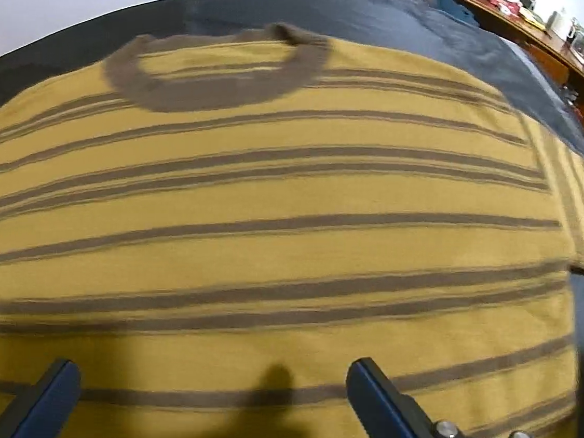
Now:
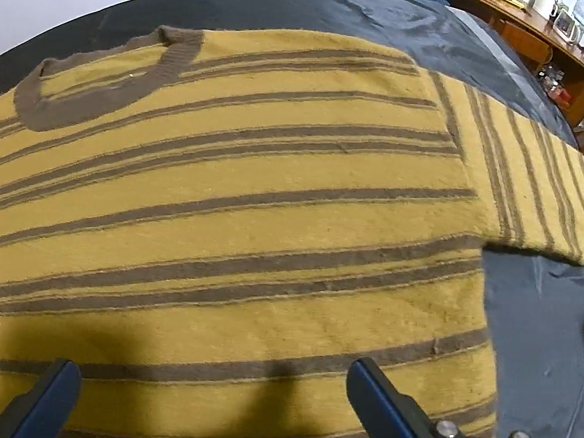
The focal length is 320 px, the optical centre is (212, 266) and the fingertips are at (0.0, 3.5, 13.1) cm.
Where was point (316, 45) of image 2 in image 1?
[432, 73]
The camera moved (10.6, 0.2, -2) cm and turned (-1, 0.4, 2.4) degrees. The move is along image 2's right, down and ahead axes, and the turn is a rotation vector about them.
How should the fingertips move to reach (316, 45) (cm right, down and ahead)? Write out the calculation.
Match in image 1: (432, 73)
Lens distortion: too large to triangulate
Depth by eye ≈ 22.3 cm
Right of the camera ≈ 9.3 cm
Down from the camera ≈ -19.5 cm
Offset = (right, down, depth) − fingertips = (9.3, -19.5, 22.3) − (0.0, 3.5, 13.1) = (9.3, -23.0, 9.2) cm
If I closed now, would that point be between the fingertips? no
